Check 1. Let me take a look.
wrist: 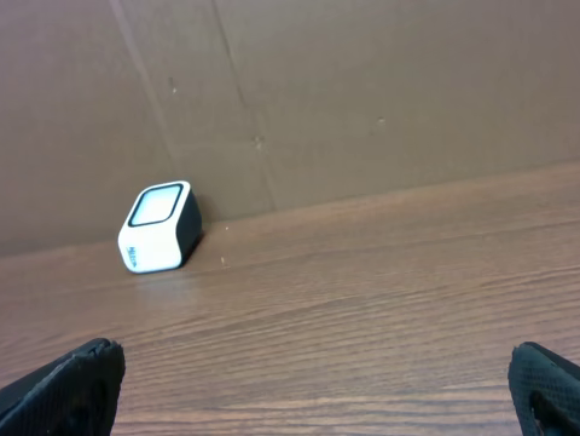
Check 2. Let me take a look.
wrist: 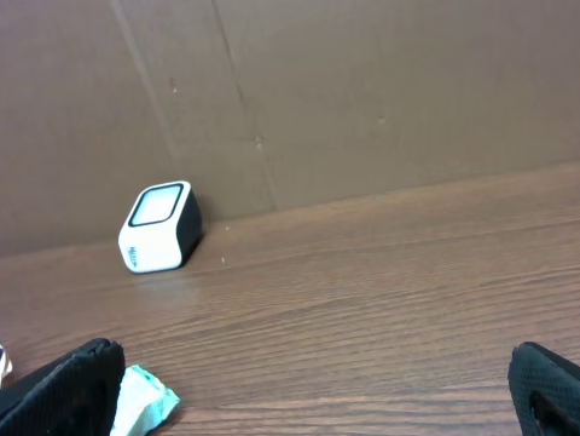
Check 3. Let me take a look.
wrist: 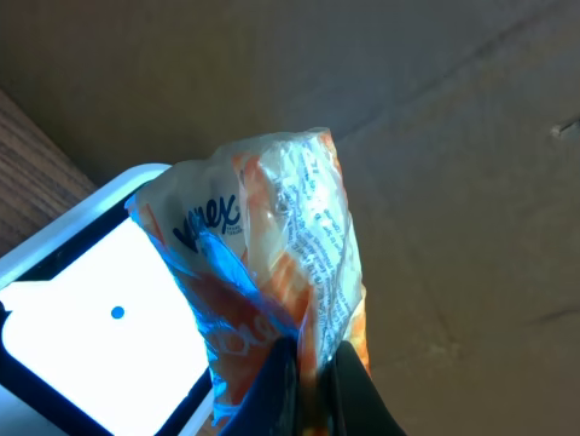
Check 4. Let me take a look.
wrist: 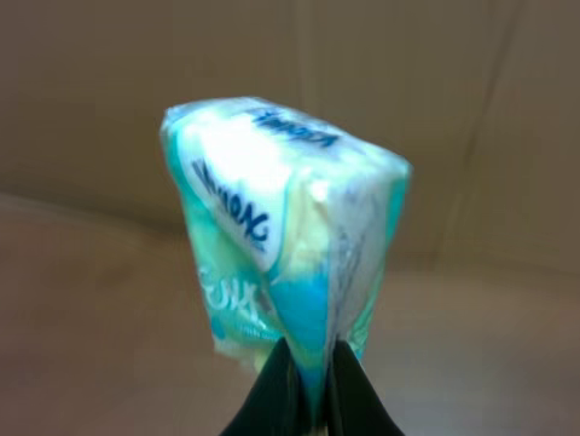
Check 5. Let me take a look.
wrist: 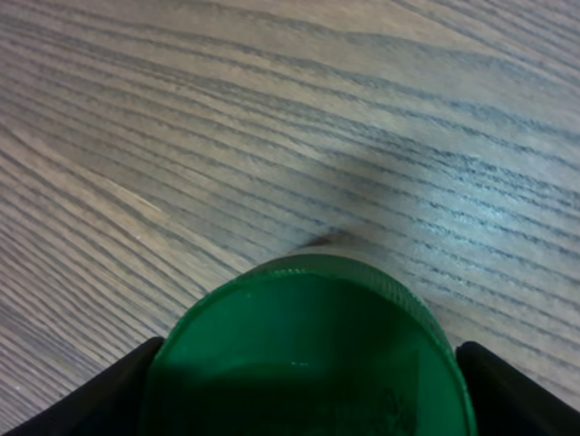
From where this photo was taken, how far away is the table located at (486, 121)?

14.5 cm

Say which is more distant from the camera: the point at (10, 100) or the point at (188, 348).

the point at (10, 100)

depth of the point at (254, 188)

16.5 cm

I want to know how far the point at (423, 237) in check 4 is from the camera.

40.2 cm

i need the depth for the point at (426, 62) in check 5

15.1 cm

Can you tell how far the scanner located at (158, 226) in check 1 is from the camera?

55.9 cm

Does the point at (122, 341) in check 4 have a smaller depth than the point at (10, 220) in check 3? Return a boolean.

false

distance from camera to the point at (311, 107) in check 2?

58.5 cm

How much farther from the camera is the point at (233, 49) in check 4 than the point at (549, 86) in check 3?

14.1 cm

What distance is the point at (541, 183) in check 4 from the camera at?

31.3 cm

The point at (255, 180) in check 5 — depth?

16.5 cm

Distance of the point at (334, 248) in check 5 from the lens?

15.7 cm

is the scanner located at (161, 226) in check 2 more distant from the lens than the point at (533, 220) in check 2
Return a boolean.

true

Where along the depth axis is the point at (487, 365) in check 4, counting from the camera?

40.4 cm

